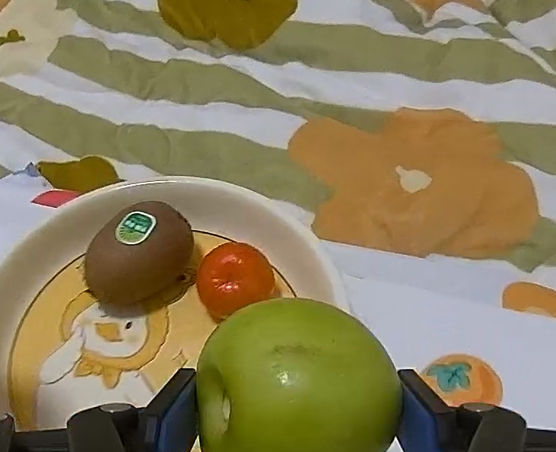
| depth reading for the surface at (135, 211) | 29.2 cm |
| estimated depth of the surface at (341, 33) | 72.3 cm |
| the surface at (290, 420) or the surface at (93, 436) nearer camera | the surface at (93, 436) |
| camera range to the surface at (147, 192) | 32.0 cm |
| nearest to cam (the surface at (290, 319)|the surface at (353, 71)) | the surface at (290, 319) |
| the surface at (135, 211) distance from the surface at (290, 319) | 18.8 cm |
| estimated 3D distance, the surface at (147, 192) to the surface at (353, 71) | 45.8 cm |
